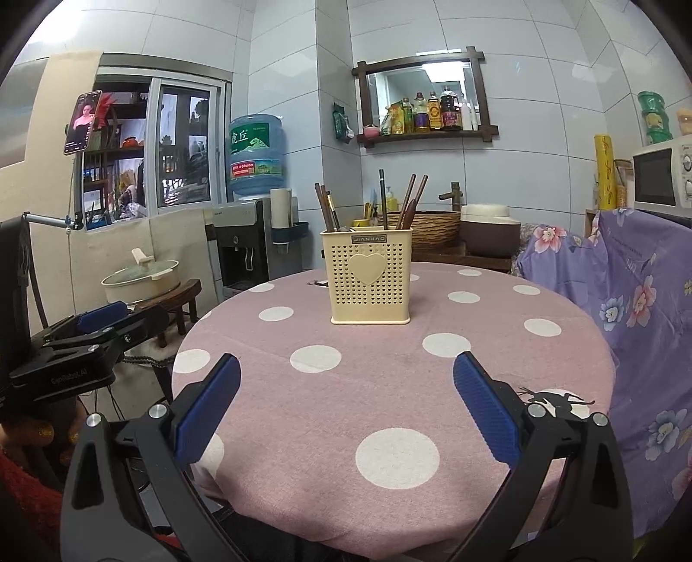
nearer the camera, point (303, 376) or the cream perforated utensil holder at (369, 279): Point (303, 376)
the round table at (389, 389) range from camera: 27.6 centimetres
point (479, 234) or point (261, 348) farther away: Point (479, 234)
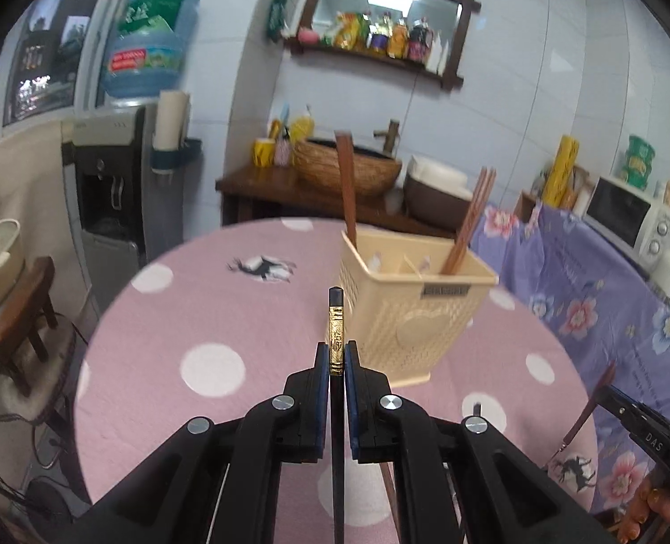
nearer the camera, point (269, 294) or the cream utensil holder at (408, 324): The cream utensil holder at (408, 324)
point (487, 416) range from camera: 26.4 centimetres
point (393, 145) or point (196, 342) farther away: Point (393, 145)
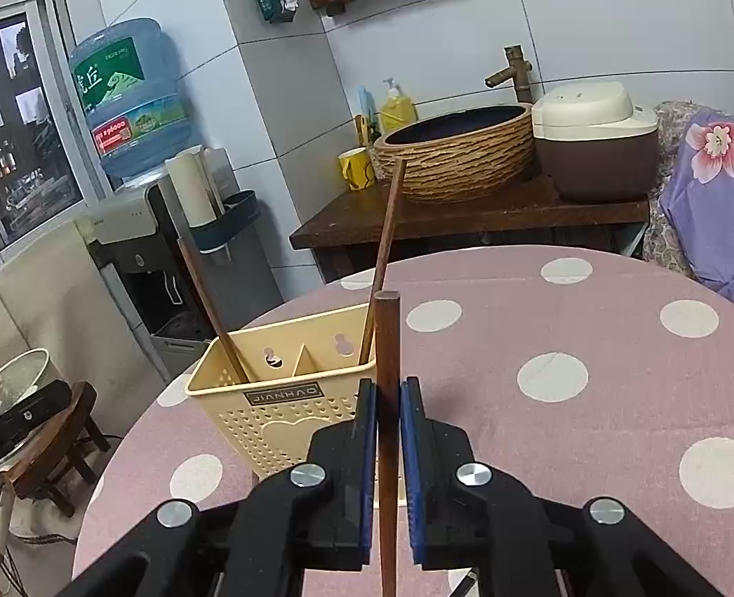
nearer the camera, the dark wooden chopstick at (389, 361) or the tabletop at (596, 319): The dark wooden chopstick
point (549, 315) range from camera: 46.8 centimetres
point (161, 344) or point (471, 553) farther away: Point (161, 344)
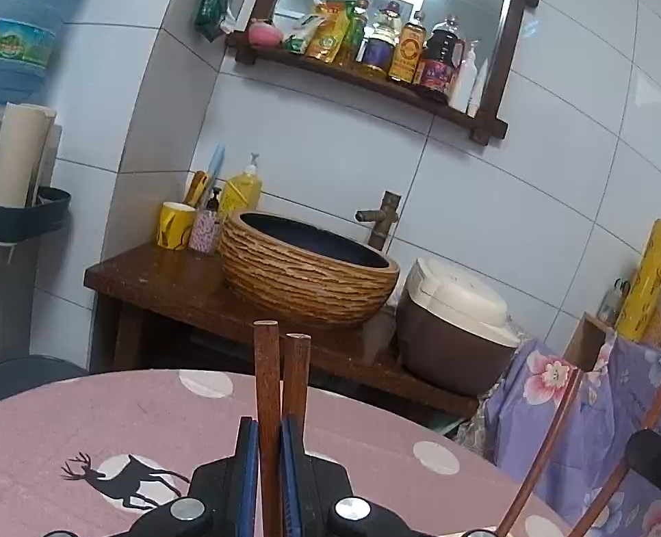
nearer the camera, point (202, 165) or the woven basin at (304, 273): The woven basin at (304, 273)
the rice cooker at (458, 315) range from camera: 68.5 centimetres
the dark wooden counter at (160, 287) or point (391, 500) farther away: The dark wooden counter at (160, 287)
